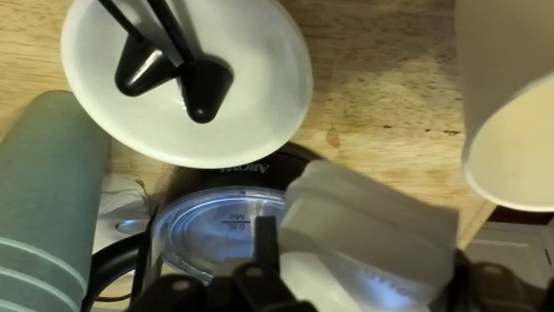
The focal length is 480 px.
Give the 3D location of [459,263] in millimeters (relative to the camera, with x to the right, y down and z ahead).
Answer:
(51, 30, 134)

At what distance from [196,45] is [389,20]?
0.115 metres

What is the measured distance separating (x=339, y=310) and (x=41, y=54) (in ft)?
0.867

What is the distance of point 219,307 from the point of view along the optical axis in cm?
11.4

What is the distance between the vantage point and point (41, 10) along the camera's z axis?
11.27 inches

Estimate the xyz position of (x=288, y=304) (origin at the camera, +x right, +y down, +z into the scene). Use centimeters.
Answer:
(0.2, 3.2, 10.1)

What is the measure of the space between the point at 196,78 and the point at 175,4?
0.046 meters

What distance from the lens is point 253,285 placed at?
116 mm

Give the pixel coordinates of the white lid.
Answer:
(359, 209)

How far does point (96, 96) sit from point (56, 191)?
0.062 metres

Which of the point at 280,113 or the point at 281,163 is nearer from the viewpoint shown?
the point at 280,113

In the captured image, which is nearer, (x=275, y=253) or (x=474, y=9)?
(x=275, y=253)

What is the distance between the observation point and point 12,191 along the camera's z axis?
0.258m

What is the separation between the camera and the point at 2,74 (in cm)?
32.4

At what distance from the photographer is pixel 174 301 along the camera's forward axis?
0.350ft

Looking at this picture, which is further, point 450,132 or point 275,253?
point 450,132

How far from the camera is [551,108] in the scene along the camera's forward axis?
0.234 metres

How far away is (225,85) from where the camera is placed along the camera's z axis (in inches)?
11.98
